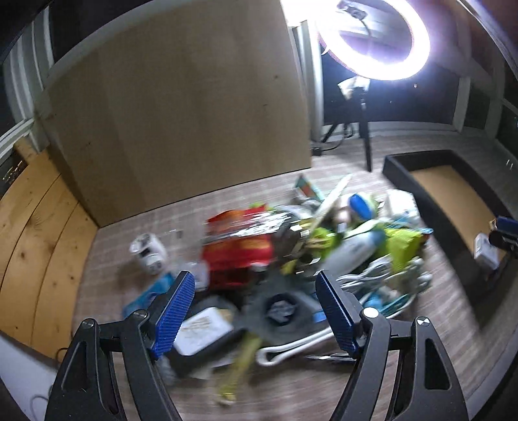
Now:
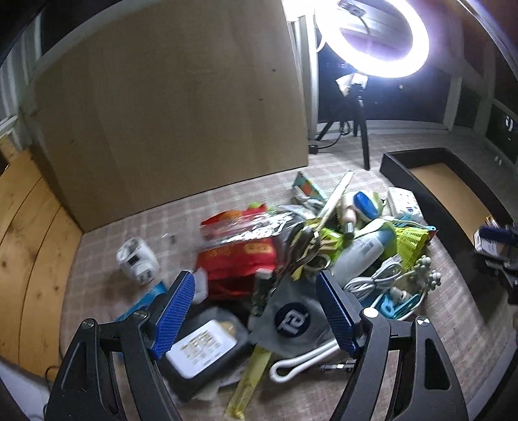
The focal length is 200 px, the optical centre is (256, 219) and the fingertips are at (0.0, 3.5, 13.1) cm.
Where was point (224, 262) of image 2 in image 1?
[224, 256]
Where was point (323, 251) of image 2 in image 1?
[313, 248]
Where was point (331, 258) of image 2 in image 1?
[321, 256]
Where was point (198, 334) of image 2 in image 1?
[199, 318]
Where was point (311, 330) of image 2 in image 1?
[298, 320]
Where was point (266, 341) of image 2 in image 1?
[258, 328]
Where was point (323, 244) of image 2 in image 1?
[314, 242]
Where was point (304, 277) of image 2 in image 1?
[294, 271]
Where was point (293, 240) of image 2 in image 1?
[286, 238]
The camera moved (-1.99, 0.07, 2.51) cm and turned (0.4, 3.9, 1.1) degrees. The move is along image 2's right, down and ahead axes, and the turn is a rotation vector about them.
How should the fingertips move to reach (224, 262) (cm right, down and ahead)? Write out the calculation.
In image 1: (224, 256)
Lens distortion: small
With the camera's turn undone = (224, 256) rotated by (-0.4, -3.9, -1.1) degrees = (211, 259)
Shift in x = 211 - 224 = -13 px
Pixels from centre = 211 - 256 = -45 px
Depth = (focal length · move right - pixels from centre · move ahead) / shift = (200 · (-1.99) - (-45) · 2.51) / (-13) = (-398 - (-112.95)) / (-13) = -285.05 / (-13) = 21.9 cm
Right of the camera ≈ -3.6 cm
Down from the camera ≈ 4.9 cm
From the fingertips = (right, down, depth) - fingertips = (-3.6, 4.9, 21.9) - (0.0, 3.5, 13.1) = (-3.6, 1.4, 8.8) cm
Would closing now pinch that exact spot? no
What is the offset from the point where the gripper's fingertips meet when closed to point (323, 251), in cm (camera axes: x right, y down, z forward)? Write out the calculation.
In image 1: (313, 248)
Lens distortion: small
With the camera's turn undone = (313, 248) rotated by (-0.4, -3.9, -1.1) degrees = (299, 248)
Shift in x = 299 - 323 = -24 px
Pixels from centre = 299 - 256 = 43 px
Depth = (focal length · move right - pixels from centre · move ahead) / shift = (200 · (-1.99) - 43 · 2.51) / (-24) = (-398 - 107.93) / (-24) = -505.93 / (-24) = 21.1 cm
Right of the camera ≈ 7.5 cm
Down from the camera ≈ 3.6 cm
From the fingertips = (right, down, depth) - fingertips = (7.5, 3.6, 21.1) - (0.0, 3.5, 13.1) = (7.5, 0.1, 8.0) cm
Would closing now pinch that exact spot? no
